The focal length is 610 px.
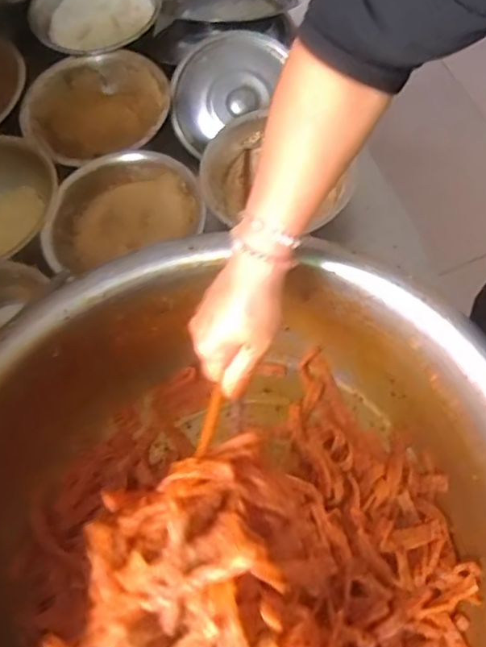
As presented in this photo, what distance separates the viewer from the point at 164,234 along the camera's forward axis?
74.5cm

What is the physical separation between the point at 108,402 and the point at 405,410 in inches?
12.61

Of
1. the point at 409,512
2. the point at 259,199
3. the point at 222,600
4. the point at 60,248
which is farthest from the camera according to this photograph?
the point at 60,248

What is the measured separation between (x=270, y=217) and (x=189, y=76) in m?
0.400

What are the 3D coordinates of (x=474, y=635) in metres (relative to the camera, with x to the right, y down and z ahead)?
(0.210, 0.276, 0.585)

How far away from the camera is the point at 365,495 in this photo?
64.6 centimetres

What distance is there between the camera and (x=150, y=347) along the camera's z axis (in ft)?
2.266

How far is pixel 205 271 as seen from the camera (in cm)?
61.5

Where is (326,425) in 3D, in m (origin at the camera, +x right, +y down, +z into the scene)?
(0.092, 0.107, 0.687)

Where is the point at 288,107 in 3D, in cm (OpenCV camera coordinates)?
(3.4, -16.2, 44.1)

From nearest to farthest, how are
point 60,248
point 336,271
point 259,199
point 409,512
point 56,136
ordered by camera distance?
point 259,199
point 336,271
point 409,512
point 60,248
point 56,136

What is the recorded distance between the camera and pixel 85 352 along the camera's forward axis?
0.644 metres

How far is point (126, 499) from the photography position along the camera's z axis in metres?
0.527

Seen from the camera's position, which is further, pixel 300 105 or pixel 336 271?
pixel 336 271

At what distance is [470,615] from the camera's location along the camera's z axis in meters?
0.598

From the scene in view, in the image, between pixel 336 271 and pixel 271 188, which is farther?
pixel 336 271

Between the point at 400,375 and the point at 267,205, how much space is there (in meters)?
0.276

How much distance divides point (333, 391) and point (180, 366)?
175 millimetres

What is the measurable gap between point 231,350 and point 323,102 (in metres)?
0.215

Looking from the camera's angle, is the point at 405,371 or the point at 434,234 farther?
the point at 434,234

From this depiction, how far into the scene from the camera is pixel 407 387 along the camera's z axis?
2.148ft

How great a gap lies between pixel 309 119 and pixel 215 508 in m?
0.292

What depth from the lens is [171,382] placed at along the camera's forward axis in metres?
0.724
